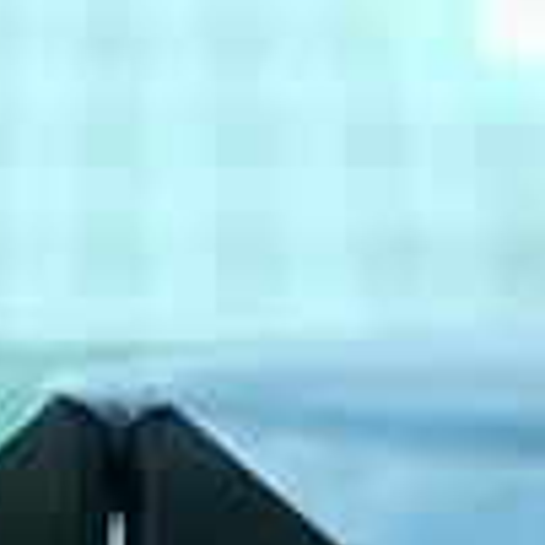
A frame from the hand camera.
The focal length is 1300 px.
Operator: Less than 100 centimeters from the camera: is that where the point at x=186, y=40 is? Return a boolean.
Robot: true
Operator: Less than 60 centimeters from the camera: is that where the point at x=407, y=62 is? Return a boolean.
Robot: false
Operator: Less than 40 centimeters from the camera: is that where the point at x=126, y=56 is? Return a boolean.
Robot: false
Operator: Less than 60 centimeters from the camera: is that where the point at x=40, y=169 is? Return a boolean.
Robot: false
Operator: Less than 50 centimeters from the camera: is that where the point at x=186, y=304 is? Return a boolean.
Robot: false
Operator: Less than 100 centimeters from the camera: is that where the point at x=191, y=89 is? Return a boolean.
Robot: true
